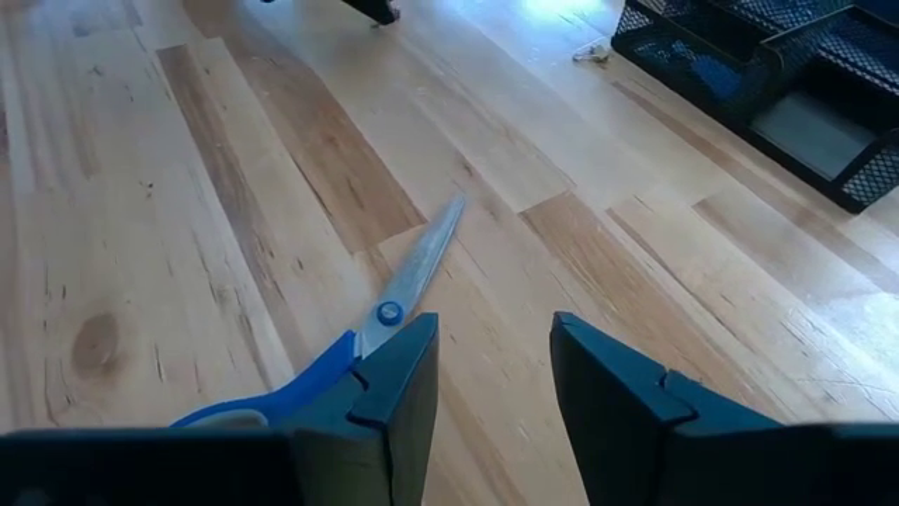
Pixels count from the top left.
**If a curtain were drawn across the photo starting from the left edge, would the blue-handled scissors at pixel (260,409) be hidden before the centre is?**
yes

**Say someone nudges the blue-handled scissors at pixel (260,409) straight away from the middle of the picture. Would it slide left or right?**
left

